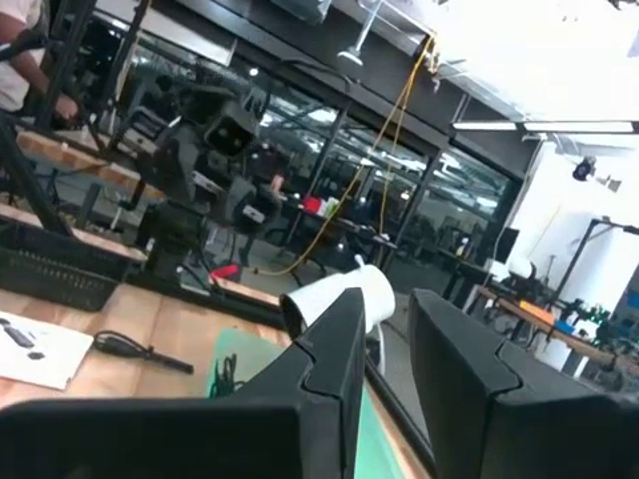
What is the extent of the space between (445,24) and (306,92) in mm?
1395

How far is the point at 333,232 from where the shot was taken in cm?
417.8

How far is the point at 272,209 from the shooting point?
1.730 ft

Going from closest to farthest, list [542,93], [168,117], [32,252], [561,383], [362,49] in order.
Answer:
[561,383] < [168,117] < [32,252] < [542,93] < [362,49]

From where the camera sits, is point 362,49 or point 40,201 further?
point 362,49

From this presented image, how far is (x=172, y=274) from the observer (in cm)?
72.5

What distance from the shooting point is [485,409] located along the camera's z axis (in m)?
0.063

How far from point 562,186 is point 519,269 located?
1.623m

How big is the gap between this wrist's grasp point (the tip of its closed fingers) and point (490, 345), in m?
0.037

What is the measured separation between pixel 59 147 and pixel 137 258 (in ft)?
3.493

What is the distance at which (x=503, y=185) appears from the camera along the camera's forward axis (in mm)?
4637

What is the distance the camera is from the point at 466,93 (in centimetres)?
447.5

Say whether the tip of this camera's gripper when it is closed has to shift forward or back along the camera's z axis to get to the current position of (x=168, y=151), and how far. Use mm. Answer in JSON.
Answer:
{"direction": "forward", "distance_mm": 347}

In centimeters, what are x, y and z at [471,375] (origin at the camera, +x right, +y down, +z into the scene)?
(2.4, 2.2, 6.7)

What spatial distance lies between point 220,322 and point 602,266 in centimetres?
441.4

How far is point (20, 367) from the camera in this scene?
1.326 feet

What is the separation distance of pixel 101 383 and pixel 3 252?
20.9 cm

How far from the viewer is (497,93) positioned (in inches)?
168.64

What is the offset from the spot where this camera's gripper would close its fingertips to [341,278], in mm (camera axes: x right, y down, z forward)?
(15, 41, 551)

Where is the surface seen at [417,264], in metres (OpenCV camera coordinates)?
(1.047, 0.260, 4.564)

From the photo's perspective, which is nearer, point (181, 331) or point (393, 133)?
point (181, 331)

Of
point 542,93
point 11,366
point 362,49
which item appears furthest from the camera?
point 362,49

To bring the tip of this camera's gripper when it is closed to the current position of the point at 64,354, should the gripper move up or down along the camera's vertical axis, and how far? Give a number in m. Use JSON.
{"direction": "down", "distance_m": 0.094}

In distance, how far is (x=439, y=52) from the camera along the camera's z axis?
4198 millimetres

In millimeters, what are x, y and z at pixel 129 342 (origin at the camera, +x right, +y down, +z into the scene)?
(-216, 118, 514)

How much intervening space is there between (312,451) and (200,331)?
64.3 centimetres

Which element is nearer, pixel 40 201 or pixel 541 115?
pixel 40 201
